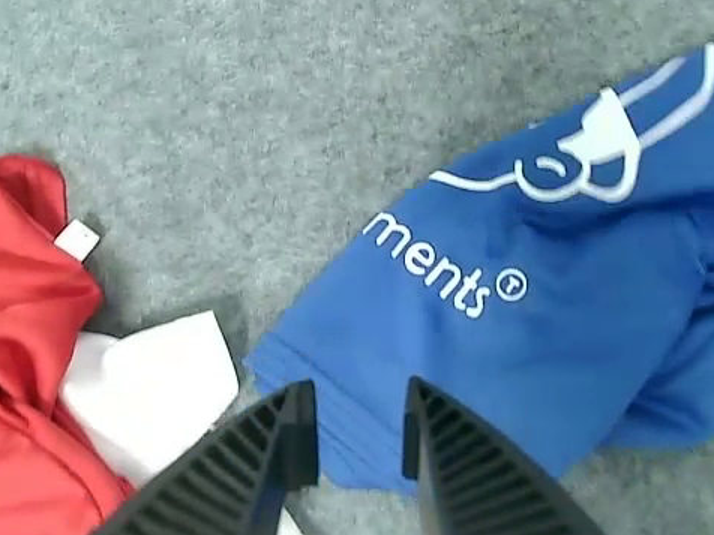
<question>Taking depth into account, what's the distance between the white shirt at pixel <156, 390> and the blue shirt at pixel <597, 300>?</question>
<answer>about 17.8 cm</answer>
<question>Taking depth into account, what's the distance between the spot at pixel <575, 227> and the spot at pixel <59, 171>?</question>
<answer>about 23.7 cm</answer>
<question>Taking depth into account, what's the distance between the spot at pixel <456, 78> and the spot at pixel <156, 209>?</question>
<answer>about 15.1 cm</answer>
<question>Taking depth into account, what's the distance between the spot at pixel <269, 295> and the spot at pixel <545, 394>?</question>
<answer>about 12.7 cm</answer>
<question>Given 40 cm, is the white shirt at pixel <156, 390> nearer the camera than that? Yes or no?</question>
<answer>yes</answer>
